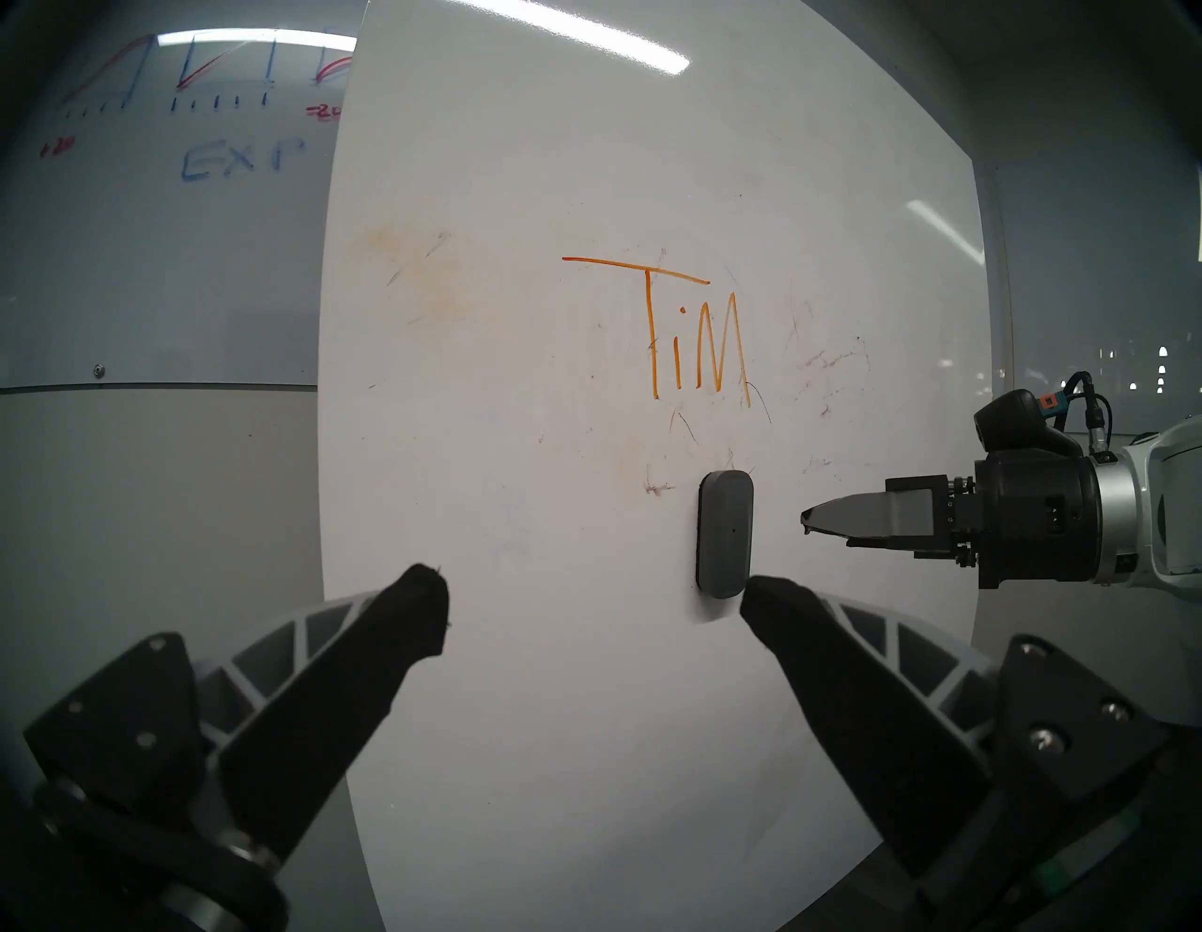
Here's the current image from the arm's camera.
[request] Give an estimate of the overall length of the dark grey eraser. Give it in cm. Return JSON.
[reply] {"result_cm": 12.5}
[request] distance from camera to the whiteboard seen at <603, 758>, in cm? Return JSON.
[reply] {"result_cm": 40.5}
[request] depth from camera for the dark grey eraser
Give it in cm. Return JSON.
[reply] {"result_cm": 43.1}
